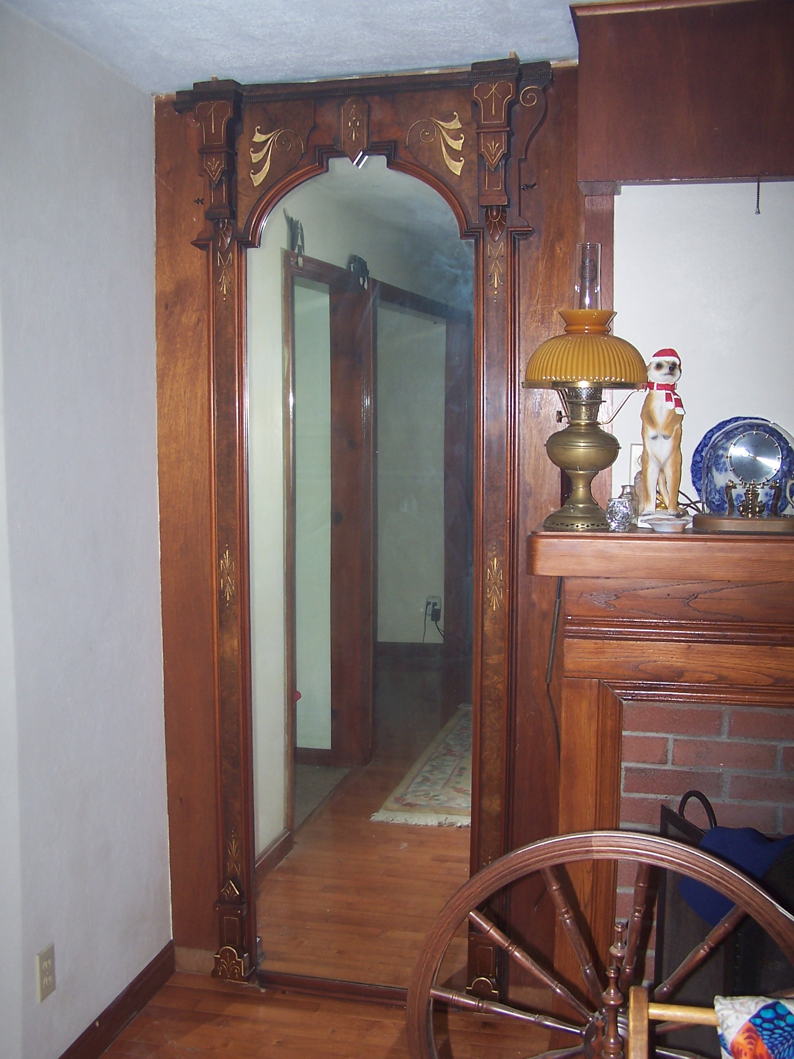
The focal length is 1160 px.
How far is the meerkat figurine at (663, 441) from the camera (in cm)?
245.2
